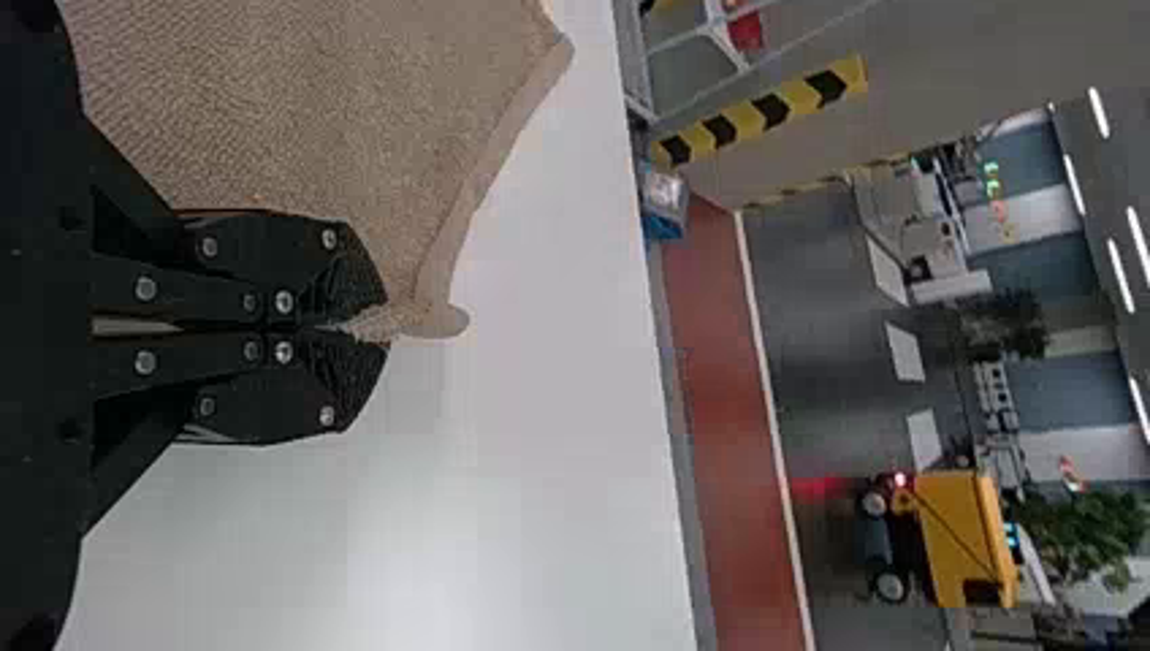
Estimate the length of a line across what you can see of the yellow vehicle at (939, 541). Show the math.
True size: about 74.4 cm
Opposite edges: (939, 473), (939, 603)
Size in the image = 603 - 473 = 130 px
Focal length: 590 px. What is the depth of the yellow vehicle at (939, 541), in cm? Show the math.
Depth = focal length * true size / size in the image = 590 * 74.4 / 130 = 337.7 cm
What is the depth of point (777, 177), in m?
2.557
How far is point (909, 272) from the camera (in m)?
8.262
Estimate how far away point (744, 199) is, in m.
2.754
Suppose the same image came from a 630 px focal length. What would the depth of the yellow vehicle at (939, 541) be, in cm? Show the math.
Depth = focal length * true size / size in the image = 630 * 74.4 / 130 = 360.6 cm
